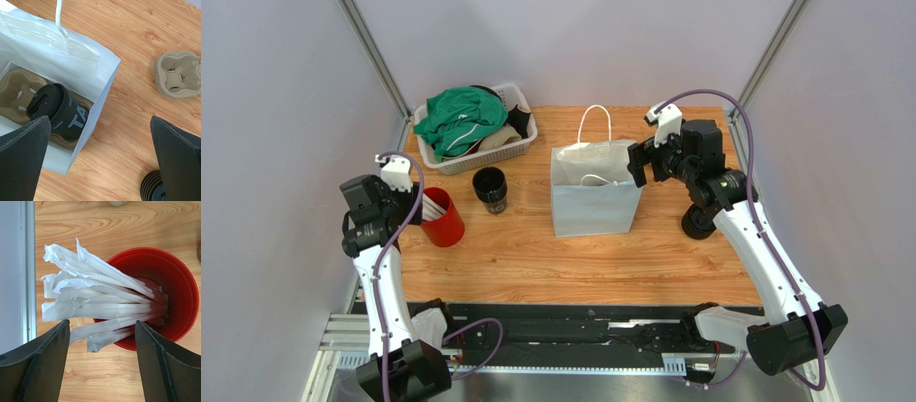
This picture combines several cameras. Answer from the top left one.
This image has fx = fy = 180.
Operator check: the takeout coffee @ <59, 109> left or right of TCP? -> left
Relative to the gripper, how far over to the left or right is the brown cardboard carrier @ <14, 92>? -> left by 19 cm
